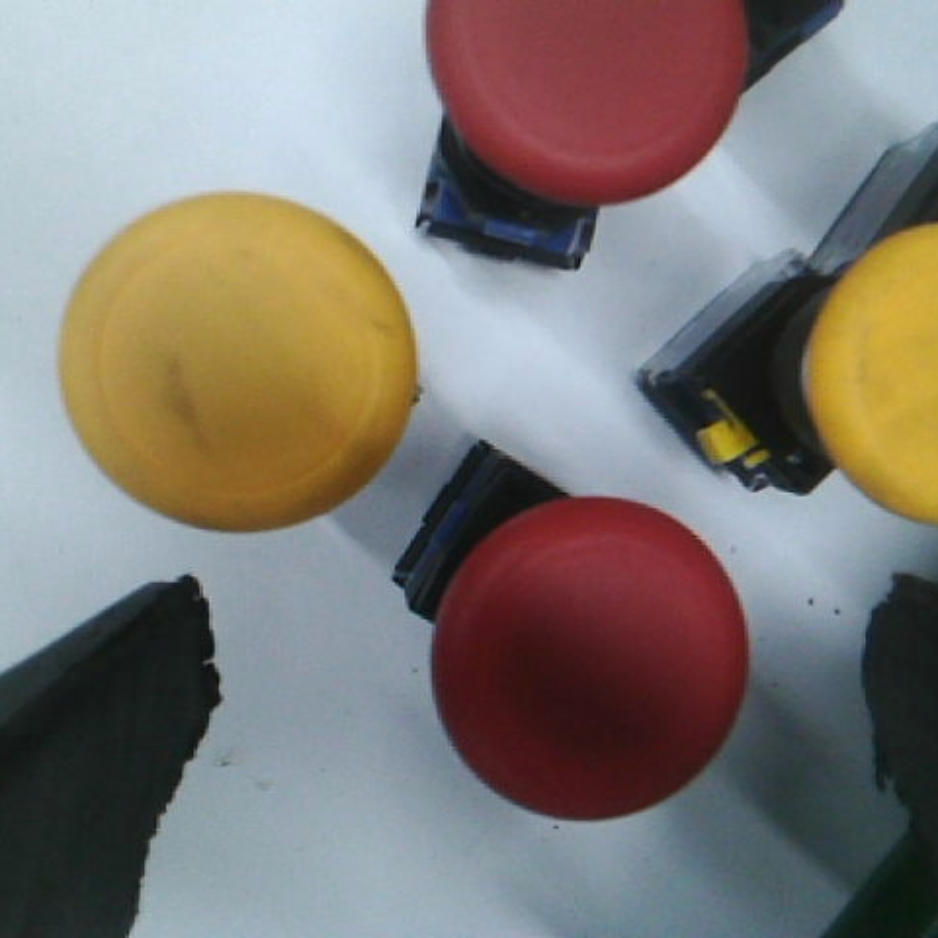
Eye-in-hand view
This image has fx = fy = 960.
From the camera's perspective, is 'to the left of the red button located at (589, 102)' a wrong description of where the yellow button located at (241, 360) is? no
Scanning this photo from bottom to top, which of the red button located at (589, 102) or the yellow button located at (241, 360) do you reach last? the red button
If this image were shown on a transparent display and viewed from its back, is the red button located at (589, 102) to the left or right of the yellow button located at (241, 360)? left
